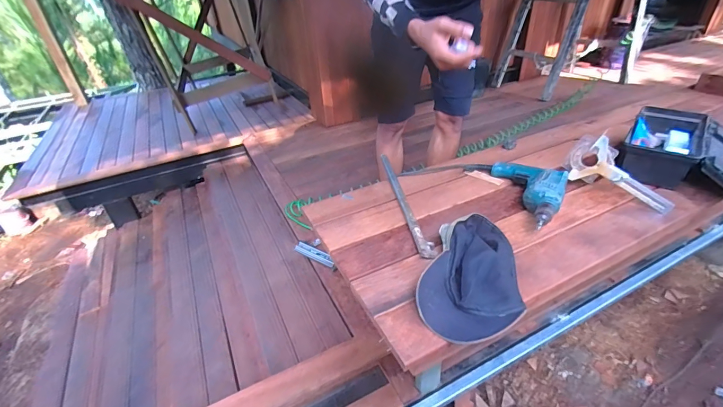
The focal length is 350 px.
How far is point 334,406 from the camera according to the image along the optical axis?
93.8cm

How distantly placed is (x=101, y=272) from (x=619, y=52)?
325.3 cm

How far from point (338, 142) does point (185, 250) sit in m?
0.958

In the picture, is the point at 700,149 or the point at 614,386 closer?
the point at 700,149

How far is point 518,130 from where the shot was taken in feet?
6.085

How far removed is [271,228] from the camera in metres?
1.510

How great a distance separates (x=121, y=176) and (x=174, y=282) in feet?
2.371

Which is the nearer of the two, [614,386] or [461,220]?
[461,220]

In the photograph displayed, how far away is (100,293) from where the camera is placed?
63.74 inches

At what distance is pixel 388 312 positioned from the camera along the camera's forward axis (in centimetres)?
56.3

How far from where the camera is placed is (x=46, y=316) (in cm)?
167.0

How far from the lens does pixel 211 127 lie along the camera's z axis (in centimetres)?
219.2

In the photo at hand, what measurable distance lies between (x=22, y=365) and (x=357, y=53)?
2.196 meters

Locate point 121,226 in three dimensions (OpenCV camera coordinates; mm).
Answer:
(-1281, 123, 1885)

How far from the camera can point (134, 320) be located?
1411mm

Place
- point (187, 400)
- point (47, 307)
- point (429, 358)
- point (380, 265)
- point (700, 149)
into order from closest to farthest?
point (429, 358), point (380, 265), point (700, 149), point (187, 400), point (47, 307)

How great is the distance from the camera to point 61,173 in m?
1.755

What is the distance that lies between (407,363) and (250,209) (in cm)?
131.6

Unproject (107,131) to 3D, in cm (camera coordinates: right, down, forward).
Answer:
(-151.6, -42.9, 210.6)

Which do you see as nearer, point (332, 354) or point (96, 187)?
point (332, 354)

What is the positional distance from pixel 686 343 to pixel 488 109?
146.8 centimetres

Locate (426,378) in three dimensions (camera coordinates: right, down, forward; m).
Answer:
(0.157, 0.422, 0.851)

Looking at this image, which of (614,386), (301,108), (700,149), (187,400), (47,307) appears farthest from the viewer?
(301,108)
